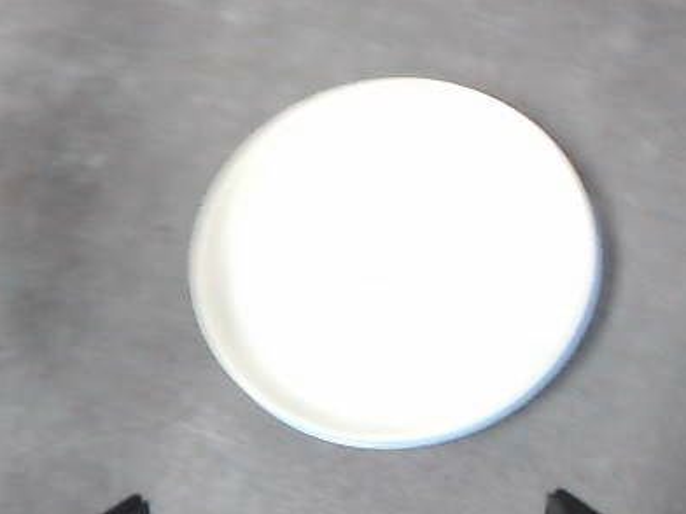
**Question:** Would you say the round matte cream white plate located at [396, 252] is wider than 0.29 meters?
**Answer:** no

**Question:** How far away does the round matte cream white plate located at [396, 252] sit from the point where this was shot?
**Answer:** 43.1 centimeters

